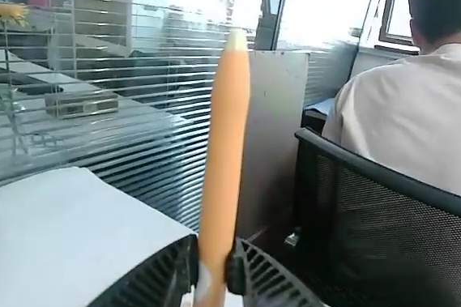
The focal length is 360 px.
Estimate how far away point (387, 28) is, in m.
1.792
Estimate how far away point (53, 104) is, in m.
0.664
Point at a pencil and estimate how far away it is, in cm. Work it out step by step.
Location: (226, 155)
Edge pixels: (201, 205), (237, 208)
Size in the image = √((237 − 201)² + (208 − 205)²) = 36 px
Physical size ≈ 1.3 cm
Depth = focal length × physical size ÷ size in the image = 360 × 1.3 ÷ 36 = 13.0 cm
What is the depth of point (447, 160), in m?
0.624
